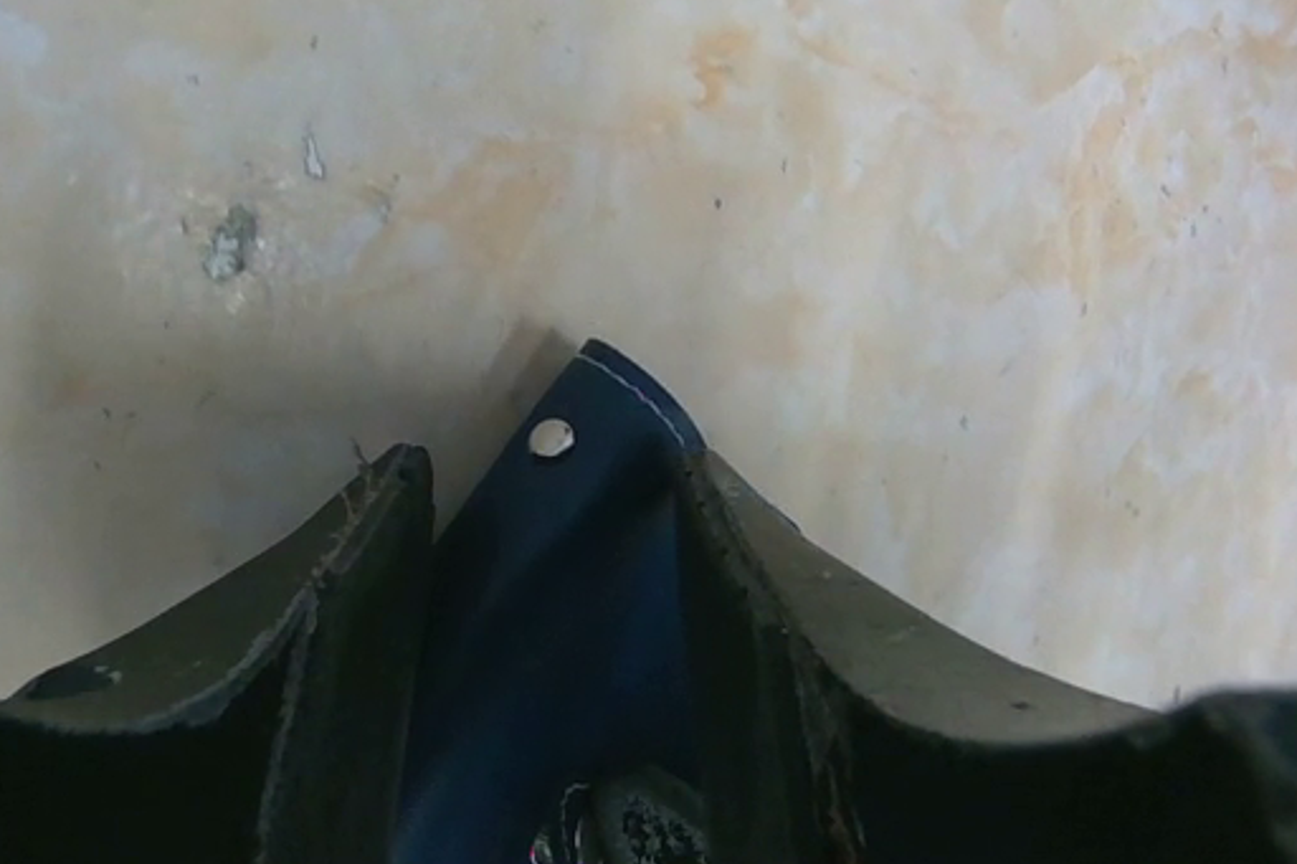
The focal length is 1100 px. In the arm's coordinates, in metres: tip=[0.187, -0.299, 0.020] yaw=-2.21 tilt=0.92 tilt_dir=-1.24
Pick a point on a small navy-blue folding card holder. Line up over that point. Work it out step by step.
Small navy-blue folding card holder: pixel (566, 584)
Going straight down, the gripper lands at: (542, 471)
Offset right in the picture ≈ 0.002 m
Offset up in the picture ≈ -0.016 m
Picture right, in the arm's axes = (cos(yaw), sin(yaw)) = (cos(-2.21), sin(-2.21)) = (-0.597, -0.803)
Picture up, in the arm's axes = (-sin(yaw), cos(yaw)) = (0.803, -0.597)
Move = offset right × picture right + offset up × picture up = 0.002 × (-0.597, -0.803) + (-0.016) × (0.803, -0.597) = (-0.014, 0.008) m
New position = tip + move = (0.187, -0.299) + (-0.014, 0.008) = (0.173, -0.291) m
Length of the move = √((-0.014)² + 0.008²) = 0.016 m
Lined up already (within 0.02 m)? 0.016 < 0.02, so yes
